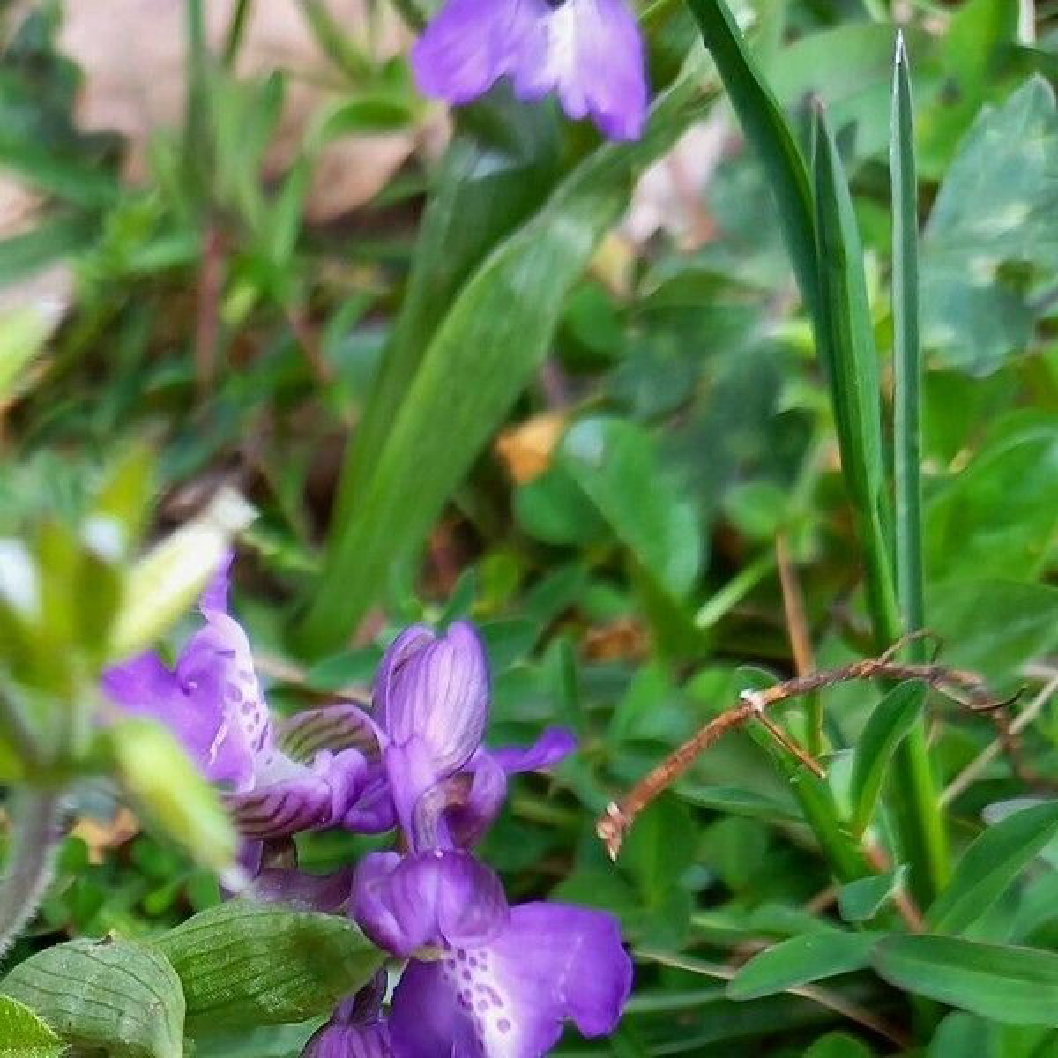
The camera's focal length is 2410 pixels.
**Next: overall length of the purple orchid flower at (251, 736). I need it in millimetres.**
Probably 20 mm.

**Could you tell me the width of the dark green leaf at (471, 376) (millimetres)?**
9 mm wide.

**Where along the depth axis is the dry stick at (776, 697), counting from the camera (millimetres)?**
Around 172 mm.

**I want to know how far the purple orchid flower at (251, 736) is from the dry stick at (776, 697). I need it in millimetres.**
Best guess: 38 mm.

